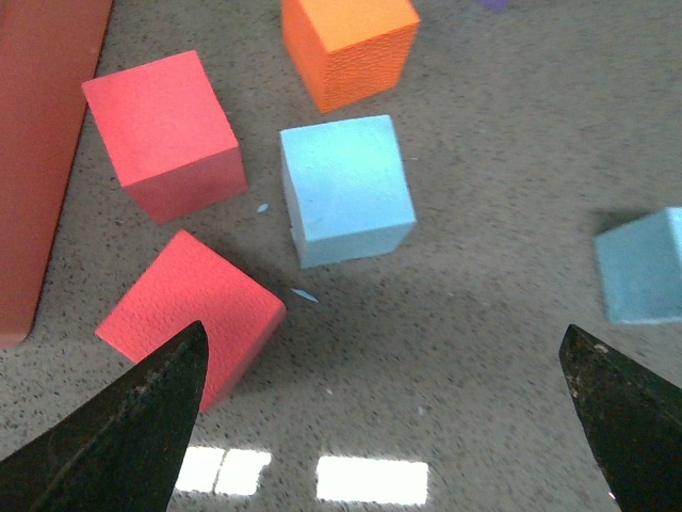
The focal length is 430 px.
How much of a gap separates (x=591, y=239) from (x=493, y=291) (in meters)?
0.084

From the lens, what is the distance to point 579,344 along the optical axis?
95mm

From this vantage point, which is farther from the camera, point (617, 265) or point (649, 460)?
point (617, 265)

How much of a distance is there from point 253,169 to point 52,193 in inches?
4.42

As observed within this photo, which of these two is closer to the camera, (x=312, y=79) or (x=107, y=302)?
(x=107, y=302)

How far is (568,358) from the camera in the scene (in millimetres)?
98

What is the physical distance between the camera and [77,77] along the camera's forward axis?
24.6 cm

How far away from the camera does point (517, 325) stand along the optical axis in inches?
10.56

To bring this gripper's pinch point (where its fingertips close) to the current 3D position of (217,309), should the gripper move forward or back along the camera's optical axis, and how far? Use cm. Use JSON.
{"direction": "forward", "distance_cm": 8.7}

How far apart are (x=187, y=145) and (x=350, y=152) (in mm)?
80

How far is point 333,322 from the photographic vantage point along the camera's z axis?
0.833 ft

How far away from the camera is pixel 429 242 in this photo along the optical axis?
274 mm

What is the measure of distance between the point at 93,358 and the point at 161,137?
12.7cm

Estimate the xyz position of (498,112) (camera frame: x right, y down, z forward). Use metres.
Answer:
(0.114, -0.109, 0.307)

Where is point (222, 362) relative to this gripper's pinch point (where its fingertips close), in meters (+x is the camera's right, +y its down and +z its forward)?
(-0.061, 0.025, 0.082)

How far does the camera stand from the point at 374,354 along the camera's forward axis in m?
0.252

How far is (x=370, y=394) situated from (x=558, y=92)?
26.2cm

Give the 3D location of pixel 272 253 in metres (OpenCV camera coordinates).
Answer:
(-0.041, -0.005, 0.258)

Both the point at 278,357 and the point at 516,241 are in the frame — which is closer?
the point at 278,357

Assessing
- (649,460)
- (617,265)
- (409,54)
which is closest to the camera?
(649,460)

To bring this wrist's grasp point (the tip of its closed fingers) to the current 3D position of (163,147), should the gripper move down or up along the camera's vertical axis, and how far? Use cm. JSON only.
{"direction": "up", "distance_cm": 7.4}

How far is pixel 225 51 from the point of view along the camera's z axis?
290 millimetres

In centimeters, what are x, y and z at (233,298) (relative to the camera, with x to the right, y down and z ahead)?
(-4.8, 1.6, 19.1)

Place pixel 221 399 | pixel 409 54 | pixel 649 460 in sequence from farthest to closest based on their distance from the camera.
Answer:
pixel 409 54
pixel 221 399
pixel 649 460

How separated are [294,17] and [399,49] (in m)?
0.066

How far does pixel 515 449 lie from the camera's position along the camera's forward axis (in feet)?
0.817

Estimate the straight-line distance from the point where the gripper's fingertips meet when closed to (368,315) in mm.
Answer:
157
